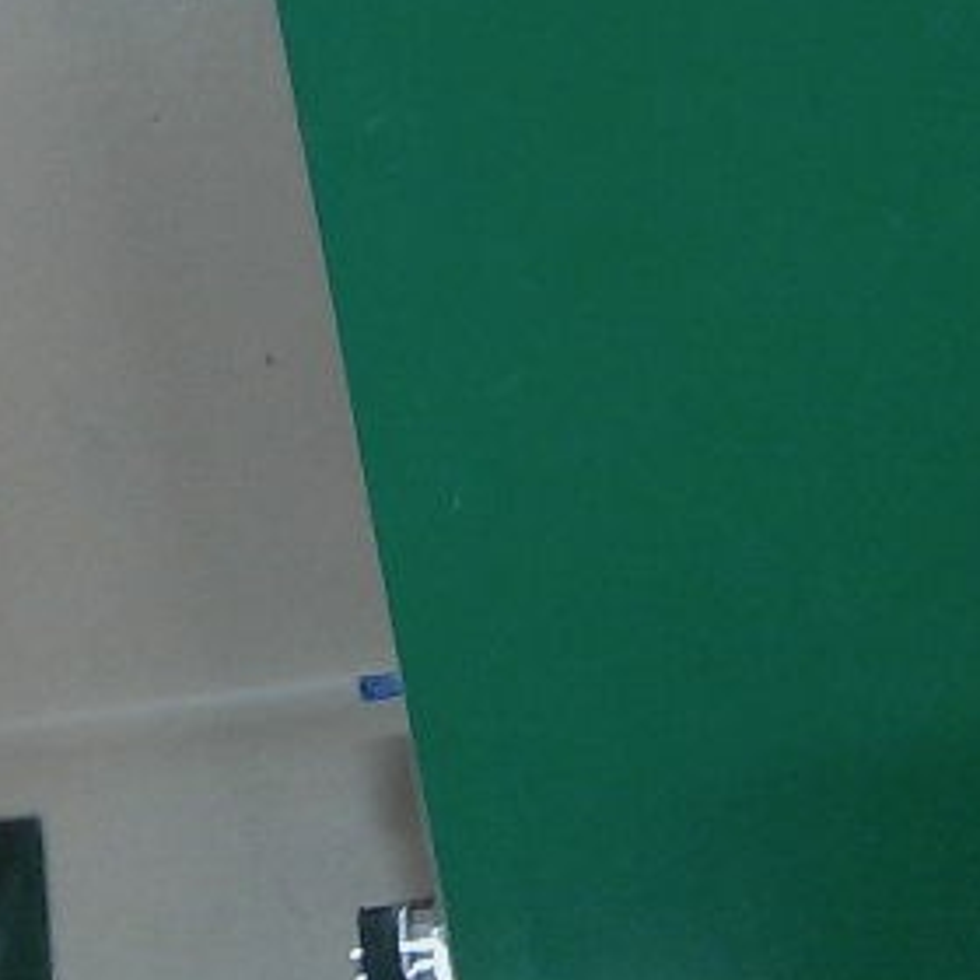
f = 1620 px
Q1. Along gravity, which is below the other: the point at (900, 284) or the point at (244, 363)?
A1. point at (244, 363)

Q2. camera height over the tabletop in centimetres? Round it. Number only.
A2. 40

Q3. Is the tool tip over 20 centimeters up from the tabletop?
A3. yes

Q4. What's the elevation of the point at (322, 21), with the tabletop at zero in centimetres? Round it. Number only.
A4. 7

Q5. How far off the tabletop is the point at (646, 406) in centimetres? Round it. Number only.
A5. 7

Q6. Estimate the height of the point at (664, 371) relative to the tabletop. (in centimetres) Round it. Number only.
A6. 7

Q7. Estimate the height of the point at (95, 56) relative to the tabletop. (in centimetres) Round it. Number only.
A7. 0

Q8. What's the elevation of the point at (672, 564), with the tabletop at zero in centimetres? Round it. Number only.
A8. 7

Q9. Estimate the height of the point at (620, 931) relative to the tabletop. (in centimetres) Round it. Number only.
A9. 7

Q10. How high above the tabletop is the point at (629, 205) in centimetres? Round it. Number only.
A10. 7

